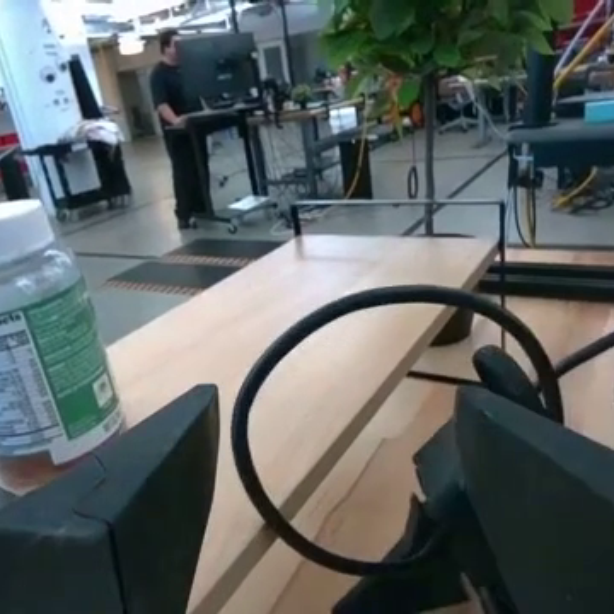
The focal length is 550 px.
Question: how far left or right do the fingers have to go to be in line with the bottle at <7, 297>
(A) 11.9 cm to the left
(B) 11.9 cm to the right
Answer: (A)

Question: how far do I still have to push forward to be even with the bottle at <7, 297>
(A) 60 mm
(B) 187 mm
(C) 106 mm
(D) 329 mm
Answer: (C)

